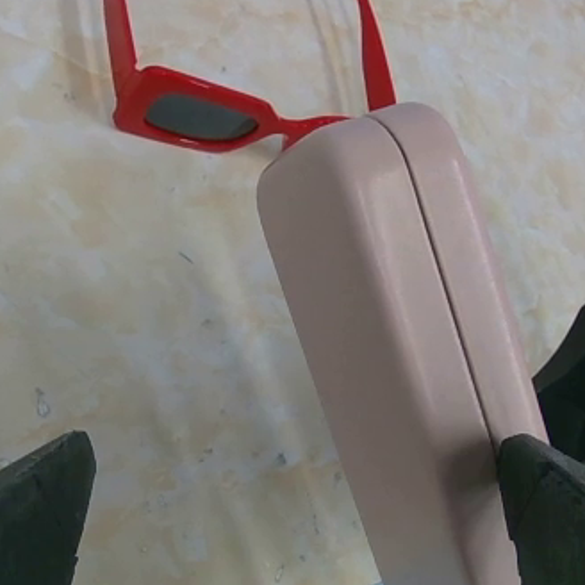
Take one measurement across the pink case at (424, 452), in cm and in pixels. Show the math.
Physical span ≈ 5.1 cm
Opposite edges: (347, 477), (540, 417)
Span in pixels = √((540 − 347)² + (477 − 417)²) = 202 px
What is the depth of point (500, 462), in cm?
14.8
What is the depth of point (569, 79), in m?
0.55
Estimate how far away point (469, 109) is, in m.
0.46
